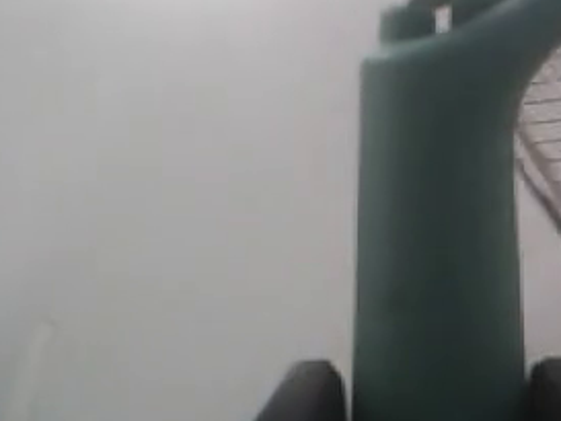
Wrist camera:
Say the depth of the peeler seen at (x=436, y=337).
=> 4.0 in
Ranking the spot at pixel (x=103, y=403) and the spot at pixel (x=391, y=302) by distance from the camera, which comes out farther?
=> The spot at pixel (x=103, y=403)
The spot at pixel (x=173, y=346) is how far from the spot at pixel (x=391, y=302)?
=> 11.6 in
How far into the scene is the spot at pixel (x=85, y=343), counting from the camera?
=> 16.9 in
